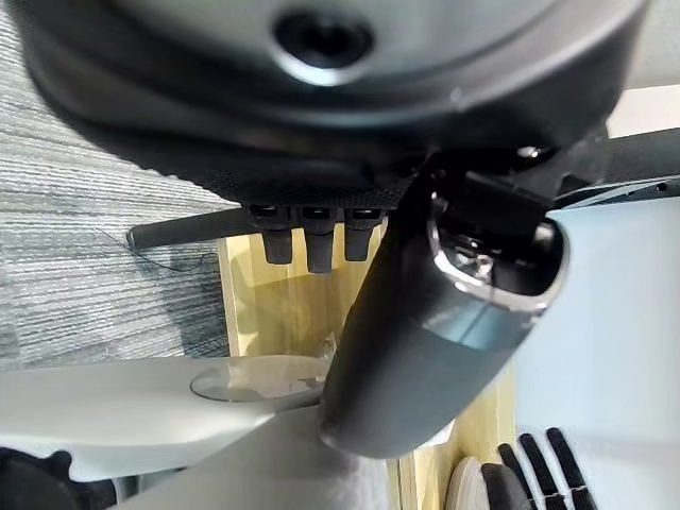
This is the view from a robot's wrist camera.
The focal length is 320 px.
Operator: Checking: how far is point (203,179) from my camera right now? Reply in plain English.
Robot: Point (203,179) sits 6.5 centimetres from the camera.
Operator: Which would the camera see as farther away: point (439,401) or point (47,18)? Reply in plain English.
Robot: Of the two, point (439,401) and point (47,18), the farther is point (439,401).
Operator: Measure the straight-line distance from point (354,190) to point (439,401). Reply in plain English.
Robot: Measured in 3D, the distance from point (354,190) to point (439,401) is 4.9 centimetres.
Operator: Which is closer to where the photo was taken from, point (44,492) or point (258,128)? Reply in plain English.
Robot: Out of point (44,492) and point (258,128), closest to the camera is point (258,128).
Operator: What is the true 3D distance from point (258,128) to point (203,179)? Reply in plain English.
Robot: distance from point (258,128) to point (203,179) is roughly 2.4 centimetres
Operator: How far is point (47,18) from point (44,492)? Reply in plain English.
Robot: The actual distance between point (47,18) and point (44,492) is close to 16.3 centimetres.
